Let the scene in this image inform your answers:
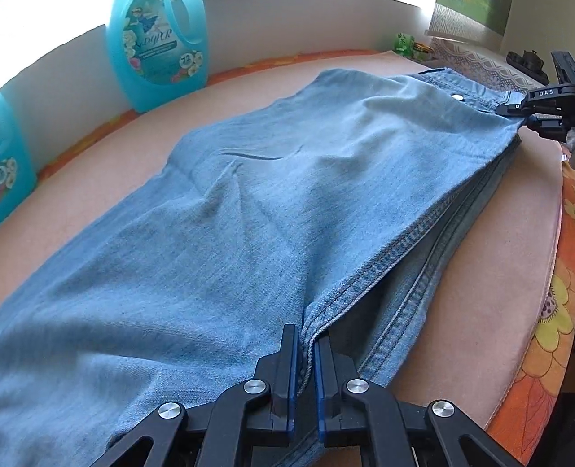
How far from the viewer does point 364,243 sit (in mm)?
148

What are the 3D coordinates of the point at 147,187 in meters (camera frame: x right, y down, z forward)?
(-0.120, -0.041, 0.213)

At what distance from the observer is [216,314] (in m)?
0.135

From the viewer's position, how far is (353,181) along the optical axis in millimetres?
186

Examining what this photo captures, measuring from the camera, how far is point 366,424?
5.8 centimetres

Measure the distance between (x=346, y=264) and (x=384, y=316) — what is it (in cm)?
3.4

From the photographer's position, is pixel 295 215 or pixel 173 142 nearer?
pixel 295 215

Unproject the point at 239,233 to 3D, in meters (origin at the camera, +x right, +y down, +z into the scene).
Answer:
(-0.029, -0.001, 0.167)

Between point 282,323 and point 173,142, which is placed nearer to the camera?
point 282,323

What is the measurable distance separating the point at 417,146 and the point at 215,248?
0.596 ft

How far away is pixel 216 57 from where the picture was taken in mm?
492

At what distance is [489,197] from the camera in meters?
0.194

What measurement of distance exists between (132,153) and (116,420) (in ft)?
0.908

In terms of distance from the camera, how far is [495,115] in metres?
0.235

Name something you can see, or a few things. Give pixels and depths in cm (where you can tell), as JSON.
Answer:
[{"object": "beige mat", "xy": [512, 250], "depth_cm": 16.0}, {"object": "orange flowered cloth", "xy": [548, 322]}]

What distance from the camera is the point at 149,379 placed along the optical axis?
0.111 metres

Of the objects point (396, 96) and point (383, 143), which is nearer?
point (383, 143)

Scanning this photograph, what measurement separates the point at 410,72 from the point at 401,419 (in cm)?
64.9
